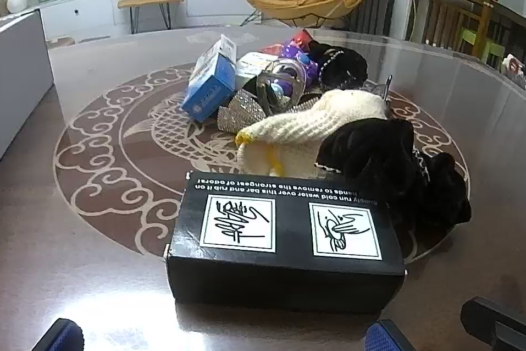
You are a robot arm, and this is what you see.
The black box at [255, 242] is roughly 5.7 centimeters across.
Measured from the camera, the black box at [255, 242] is 12.7 centimeters away.
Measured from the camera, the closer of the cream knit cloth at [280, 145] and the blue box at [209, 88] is the cream knit cloth.
